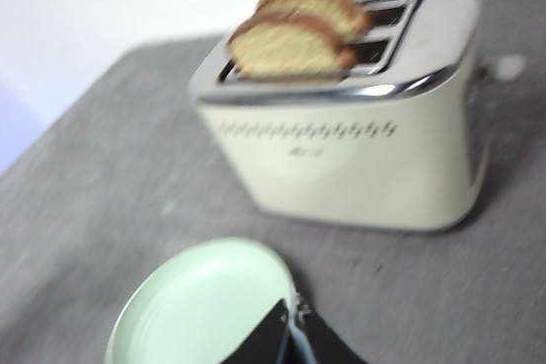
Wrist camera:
(1) If the toaster at (x=371, y=144) started tipping sideways toward the bread at (x=280, y=43), which side of the toaster at (x=371, y=144), left or right as the camera sees it, would need a brace? Format: JSON
Solution: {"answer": "left"}
(2) Looking through the camera, which side of the bread at (x=280, y=43) does the toaster at (x=371, y=144) sit on, left or right? Format: JSON
Solution: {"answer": "right"}
